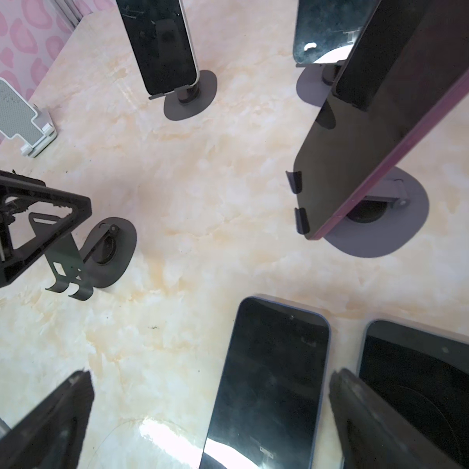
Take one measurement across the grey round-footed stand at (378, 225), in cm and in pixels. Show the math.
Actual span ≈ 7.8 cm
Edges: (350, 255), (420, 184)
Apparent span = sqrt((420 - 350)^2 + (255 - 184)^2) = 100 px
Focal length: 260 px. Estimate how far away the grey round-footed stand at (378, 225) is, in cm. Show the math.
Depth = focal length * actual span / apparent span = 260 * 7.8 / 100 = 20.3 cm
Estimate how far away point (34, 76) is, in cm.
66.8
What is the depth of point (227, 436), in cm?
18.9
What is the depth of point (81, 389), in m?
0.09
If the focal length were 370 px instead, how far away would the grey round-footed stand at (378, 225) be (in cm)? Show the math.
Depth = focal length * actual span / apparent span = 370 * 7.8 / 100 = 28.9 cm
